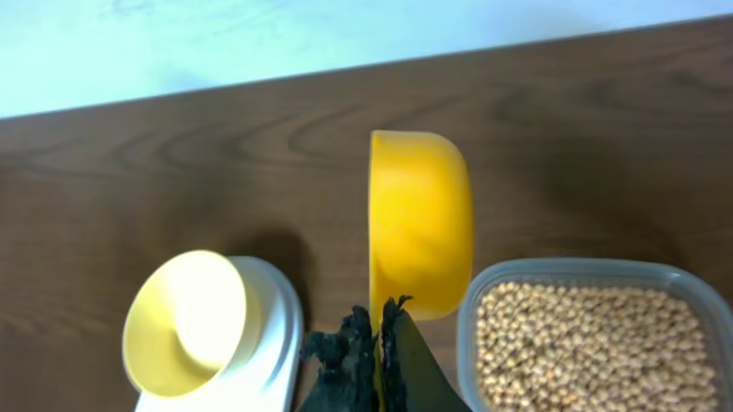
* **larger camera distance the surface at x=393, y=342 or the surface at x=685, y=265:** the surface at x=685, y=265
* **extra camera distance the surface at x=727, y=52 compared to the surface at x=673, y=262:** 68 mm
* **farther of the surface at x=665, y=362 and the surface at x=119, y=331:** the surface at x=119, y=331
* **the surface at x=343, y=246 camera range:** 416 mm
